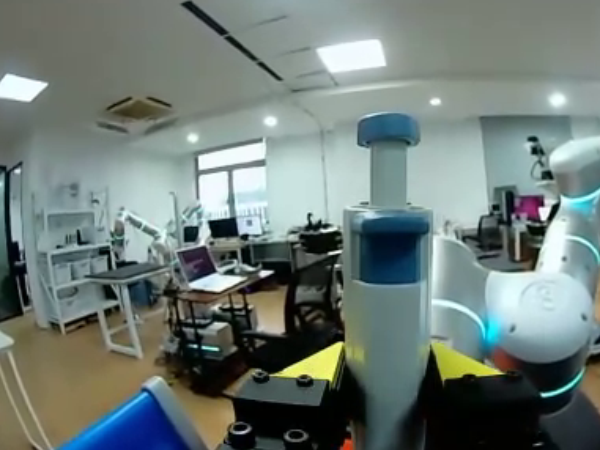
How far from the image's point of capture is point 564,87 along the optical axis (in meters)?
2.95

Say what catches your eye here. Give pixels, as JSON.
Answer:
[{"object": "pipette", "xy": [385, 284]}]

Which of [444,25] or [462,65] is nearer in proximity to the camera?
[444,25]

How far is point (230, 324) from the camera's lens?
8.832 ft

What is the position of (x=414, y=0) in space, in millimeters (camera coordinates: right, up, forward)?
(732, 1650, 1932)

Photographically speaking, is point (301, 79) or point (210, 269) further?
point (301, 79)

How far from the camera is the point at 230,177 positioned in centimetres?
606.5

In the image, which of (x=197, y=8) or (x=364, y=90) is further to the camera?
(x=364, y=90)

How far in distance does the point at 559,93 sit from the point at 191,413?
5.27 m

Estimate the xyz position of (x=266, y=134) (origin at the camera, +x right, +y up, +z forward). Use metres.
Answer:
(-0.604, 1.517, 5.550)

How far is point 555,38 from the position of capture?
2.03 meters

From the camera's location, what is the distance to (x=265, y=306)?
418.2 cm

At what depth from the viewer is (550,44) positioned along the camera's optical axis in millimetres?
2165

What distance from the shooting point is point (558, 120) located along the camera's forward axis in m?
4.22

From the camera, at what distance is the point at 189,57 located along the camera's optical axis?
8.734 feet

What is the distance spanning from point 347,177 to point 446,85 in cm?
226.8

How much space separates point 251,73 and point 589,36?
11.052 feet

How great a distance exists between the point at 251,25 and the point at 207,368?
2.61 m
